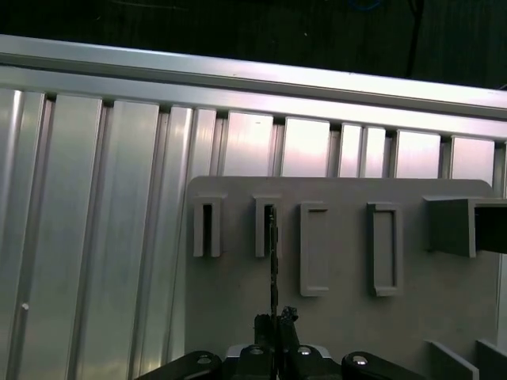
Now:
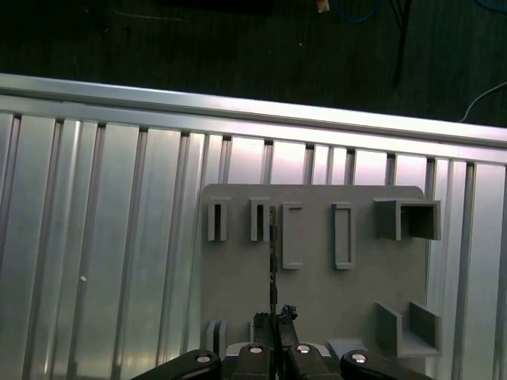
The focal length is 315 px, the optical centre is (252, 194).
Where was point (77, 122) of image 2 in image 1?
[16, 92]
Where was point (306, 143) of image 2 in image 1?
[331, 121]
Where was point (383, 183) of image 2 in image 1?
[435, 176]
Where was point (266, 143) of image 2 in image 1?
[276, 121]
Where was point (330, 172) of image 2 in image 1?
[363, 160]
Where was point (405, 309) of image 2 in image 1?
[469, 351]
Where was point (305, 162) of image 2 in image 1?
[329, 148]
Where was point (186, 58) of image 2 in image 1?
[183, 48]
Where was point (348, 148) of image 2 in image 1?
[387, 128]
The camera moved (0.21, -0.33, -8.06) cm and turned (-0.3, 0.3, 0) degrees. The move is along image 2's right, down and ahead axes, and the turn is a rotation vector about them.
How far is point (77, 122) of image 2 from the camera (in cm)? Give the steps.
In image 1: (16, 92)
Lens distortion: small
Without the rotation = (16, 92) rotated by (0.3, -0.3, 0) degrees = (13, 90)
Parallax in x = 13 - 77 = -64 px
Pixels from centre = 13 - 252 = -239 px
Depth = (focal length * move right - pixels from centre * move ahead) / parallax = (315 * 0.21 - (-239) * (-8.06)) / (-64) = (66.15 - 1926.34) / (-64) = -1860.19 / (-64) = 29.1 cm
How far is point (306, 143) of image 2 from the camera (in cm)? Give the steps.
In image 1: (331, 121)
Lens distortion: small
Without the rotation = (331, 121) rotated by (0.3, -0.3, 0) degrees = (329, 119)
Parallax in y = 119 - 143 = -24 px
Pixels from centre = 119 - 194 = -75 px
Depth = (focal length * move down - pixels from centre * move ahead) / parallax = (315 * (-0.33) - (-75) * (-8.06)) / (-24) = (-103.95 - 604.5) / (-24) = -708.45 / (-24) = 29.5 cm
